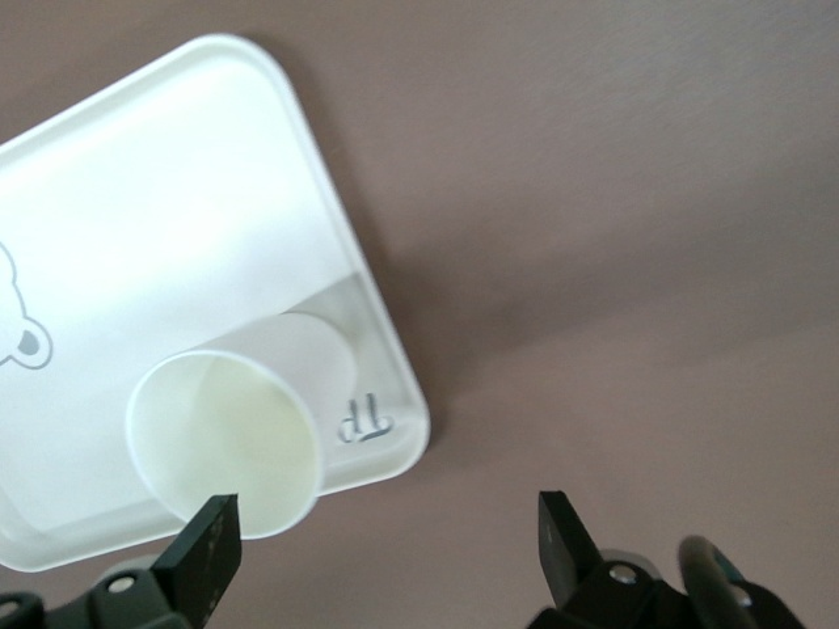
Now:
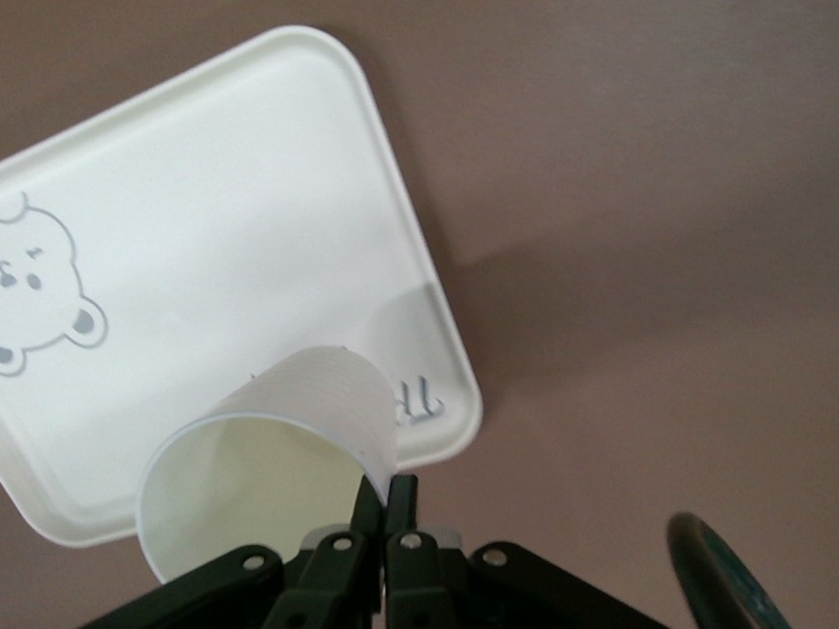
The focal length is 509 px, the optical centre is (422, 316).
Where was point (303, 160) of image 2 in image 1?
[234, 172]
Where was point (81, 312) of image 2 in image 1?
[26, 333]
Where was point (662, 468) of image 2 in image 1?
[624, 483]
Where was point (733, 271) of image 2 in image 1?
[686, 275]
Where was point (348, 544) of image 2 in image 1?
on the gripper
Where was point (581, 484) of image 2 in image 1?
[540, 501]
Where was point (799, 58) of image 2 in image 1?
[739, 49]
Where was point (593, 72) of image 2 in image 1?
[525, 71]
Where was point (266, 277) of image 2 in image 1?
[206, 293]
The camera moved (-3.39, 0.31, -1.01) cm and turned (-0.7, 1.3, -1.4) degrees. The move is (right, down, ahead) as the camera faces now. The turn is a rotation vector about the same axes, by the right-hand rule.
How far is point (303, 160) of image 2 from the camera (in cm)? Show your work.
Same point in image 1: (234, 172)
Lens distortion: small
Without the rotation = (234, 172) rotated by (0.7, -1.3, 1.4) degrees = (224, 159)
Disparity in x = 224 - 303 = -79 px
Pixels from centre = 224 - 422 = -198 px
Depth = (focal length × move right - pixels from centre × move ahead) / disparity = (509 × (-3.39) - (-198) × (-1.01)) / (-79) = (-1725.51 - 199.98) / (-79) = -1925.49 / (-79) = 24.4 cm
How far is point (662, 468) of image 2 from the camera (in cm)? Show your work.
Same point in image 1: (624, 483)
Lens distortion: small
Without the rotation = (624, 483) rotated by (0.7, -1.3, 1.4) degrees = (606, 479)
Disparity in x = 606 - 662 = -56 px
Pixels from centre = 606 - 422 = 184 px
Depth = (focal length × move right - pixels from centre × move ahead) / disparity = (509 × (-3.39) - 184 × (-1.01)) / (-56) = (-1725.51 - (-185.84)) / (-56) = -1539.67 / (-56) = 27.5 cm
